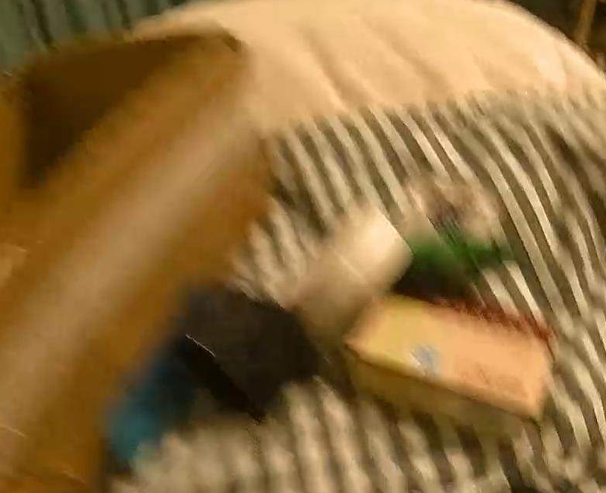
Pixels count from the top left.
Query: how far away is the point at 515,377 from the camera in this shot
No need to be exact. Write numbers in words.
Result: nine inches
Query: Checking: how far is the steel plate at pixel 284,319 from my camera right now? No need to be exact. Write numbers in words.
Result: not in frame
